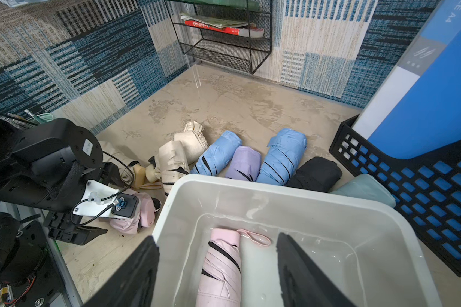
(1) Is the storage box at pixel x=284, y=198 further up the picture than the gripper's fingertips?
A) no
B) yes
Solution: B
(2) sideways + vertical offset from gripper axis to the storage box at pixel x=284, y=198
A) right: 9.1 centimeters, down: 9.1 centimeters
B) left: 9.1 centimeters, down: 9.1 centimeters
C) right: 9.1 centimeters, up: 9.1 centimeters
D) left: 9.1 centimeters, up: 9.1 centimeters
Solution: A
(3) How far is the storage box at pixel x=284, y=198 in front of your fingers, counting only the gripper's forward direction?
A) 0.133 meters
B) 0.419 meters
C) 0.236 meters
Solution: A
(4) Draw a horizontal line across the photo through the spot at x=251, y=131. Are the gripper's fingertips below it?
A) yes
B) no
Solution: A
